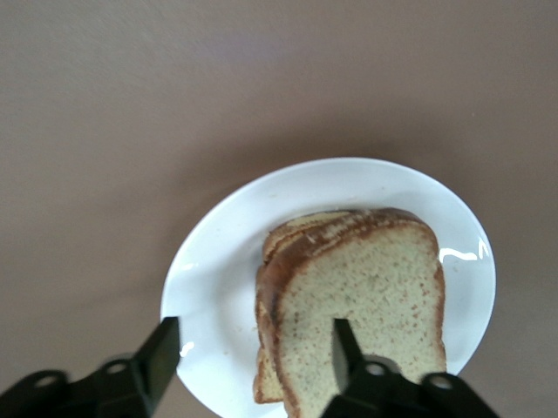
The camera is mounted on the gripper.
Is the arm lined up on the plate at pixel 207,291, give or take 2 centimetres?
No
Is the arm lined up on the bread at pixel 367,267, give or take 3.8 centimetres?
No
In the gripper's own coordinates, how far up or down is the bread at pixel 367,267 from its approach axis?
Up: 2.6 centimetres
